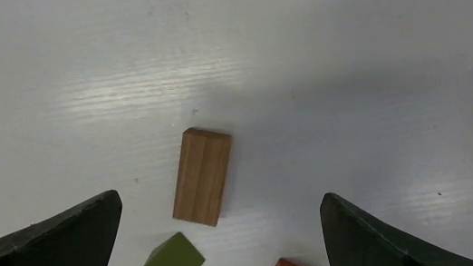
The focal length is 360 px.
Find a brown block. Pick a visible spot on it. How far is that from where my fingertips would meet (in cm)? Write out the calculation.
Where the fingertips would meet: at (218, 202), depth ≈ 14.9 cm
Brown block: at (205, 149), depth ≈ 22.2 cm
Forward = object depth - fingertip depth = 22.2 - 14.9 = 7.3 cm
Right of the fingertips ≈ -1.1 cm
Down from the fingertips ≈ -2.3 cm
Straight-line distance = √(forward² + right² + down²) = √(7.3² + (-1.1)² + (-2.3)²) = 7.7 cm
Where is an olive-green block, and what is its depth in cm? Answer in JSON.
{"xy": [173, 262], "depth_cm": 24.6}
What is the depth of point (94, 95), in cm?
23.5
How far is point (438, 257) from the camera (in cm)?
8.2
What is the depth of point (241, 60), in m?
0.221
